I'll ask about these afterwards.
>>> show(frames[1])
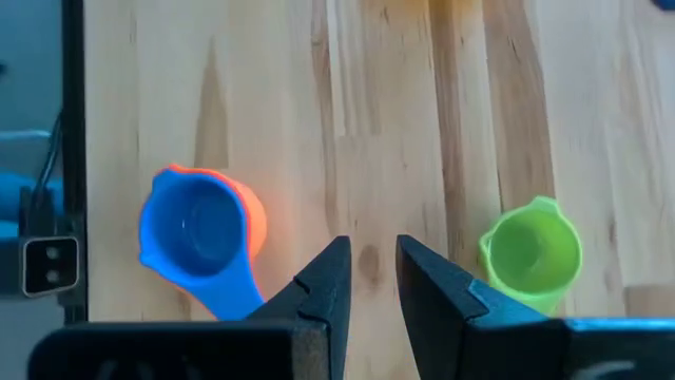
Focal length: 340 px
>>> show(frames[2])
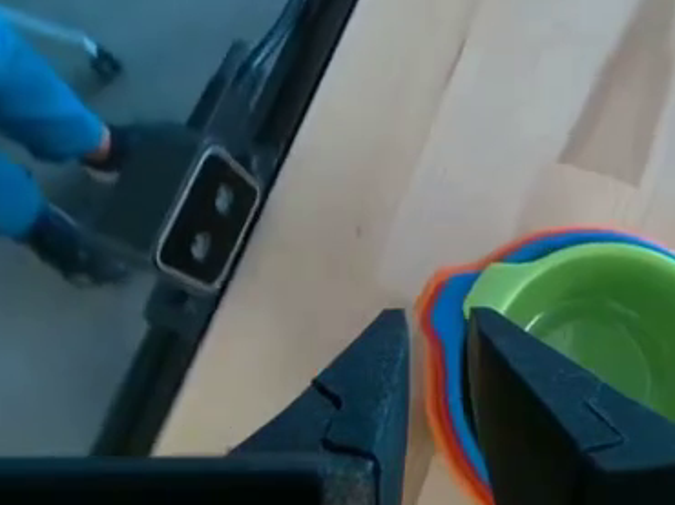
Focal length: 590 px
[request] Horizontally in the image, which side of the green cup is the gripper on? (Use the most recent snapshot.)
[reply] Left
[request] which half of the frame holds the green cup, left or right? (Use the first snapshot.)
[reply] Right
